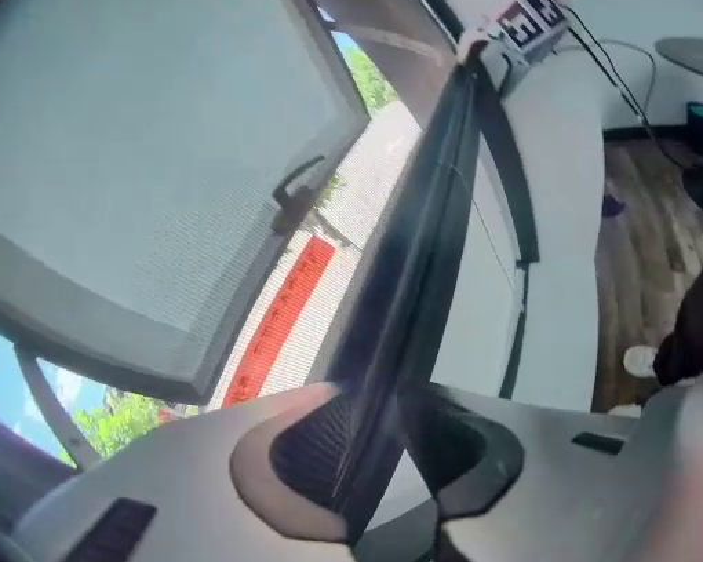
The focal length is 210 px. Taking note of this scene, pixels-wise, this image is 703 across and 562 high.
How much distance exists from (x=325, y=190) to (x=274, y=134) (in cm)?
16.2

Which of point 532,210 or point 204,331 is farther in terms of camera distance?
point 532,210

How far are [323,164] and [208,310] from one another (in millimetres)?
390

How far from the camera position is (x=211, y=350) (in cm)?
33.9

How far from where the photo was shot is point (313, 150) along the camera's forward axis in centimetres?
44.1

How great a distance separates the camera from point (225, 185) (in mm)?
317

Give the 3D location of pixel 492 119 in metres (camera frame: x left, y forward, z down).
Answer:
(-0.369, 0.396, -0.441)

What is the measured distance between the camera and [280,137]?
370 mm

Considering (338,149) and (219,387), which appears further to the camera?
(338,149)

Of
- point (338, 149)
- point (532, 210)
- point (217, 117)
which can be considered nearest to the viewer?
point (217, 117)

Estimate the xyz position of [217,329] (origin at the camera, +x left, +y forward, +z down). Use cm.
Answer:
(24.6, 35.0, 8.9)

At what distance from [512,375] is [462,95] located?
92.5 cm

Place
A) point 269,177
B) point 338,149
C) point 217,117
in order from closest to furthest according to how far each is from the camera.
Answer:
1. point 217,117
2. point 269,177
3. point 338,149

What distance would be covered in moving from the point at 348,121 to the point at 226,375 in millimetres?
667

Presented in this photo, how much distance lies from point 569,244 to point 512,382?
2.035ft

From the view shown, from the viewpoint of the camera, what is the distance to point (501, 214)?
25.35 inches

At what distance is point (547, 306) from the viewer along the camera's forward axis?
655 mm

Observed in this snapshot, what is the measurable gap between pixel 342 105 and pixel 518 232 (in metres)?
0.792

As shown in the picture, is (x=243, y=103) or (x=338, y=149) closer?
(x=243, y=103)

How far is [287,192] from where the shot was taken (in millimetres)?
403

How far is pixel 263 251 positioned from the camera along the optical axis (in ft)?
1.281

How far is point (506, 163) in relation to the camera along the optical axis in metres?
0.484

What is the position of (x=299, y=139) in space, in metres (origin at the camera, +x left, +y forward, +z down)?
(0.121, 0.407, -0.310)
